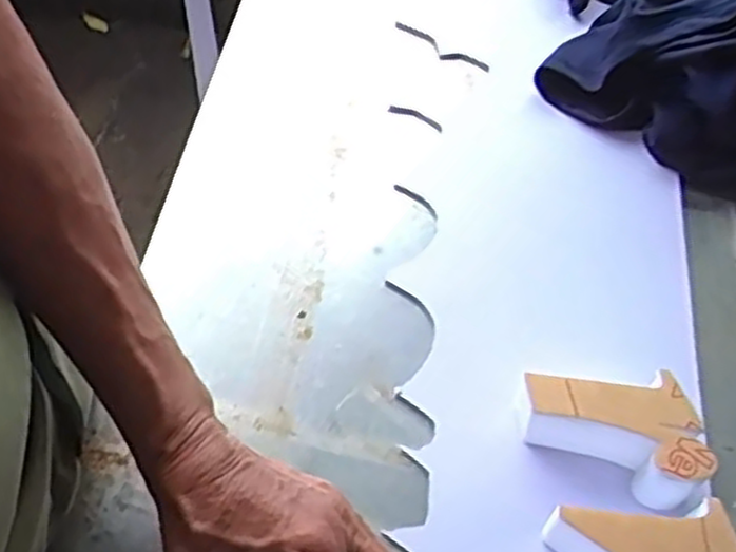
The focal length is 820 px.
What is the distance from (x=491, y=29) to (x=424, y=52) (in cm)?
5.7

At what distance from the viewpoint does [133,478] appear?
0.456 metres

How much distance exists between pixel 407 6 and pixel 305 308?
0.309m

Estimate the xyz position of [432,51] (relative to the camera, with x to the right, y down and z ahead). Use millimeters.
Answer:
(50, -181, 664)

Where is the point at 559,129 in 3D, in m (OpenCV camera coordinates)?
(0.139, -0.108, 0.616)

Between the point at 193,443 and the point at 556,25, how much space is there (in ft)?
1.526

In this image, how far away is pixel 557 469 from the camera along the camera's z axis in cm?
46.7

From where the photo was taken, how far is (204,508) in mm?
372

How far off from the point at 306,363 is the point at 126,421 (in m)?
0.143

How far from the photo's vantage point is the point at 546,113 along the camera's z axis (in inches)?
24.55

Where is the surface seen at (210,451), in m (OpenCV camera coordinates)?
(-0.076, 0.084, 0.388)

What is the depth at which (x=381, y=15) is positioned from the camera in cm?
68.9

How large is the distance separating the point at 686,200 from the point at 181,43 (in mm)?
1355

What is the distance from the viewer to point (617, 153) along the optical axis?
0.600 meters

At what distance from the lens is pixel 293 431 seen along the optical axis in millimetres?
475

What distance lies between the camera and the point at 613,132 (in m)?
0.609

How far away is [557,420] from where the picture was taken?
462mm
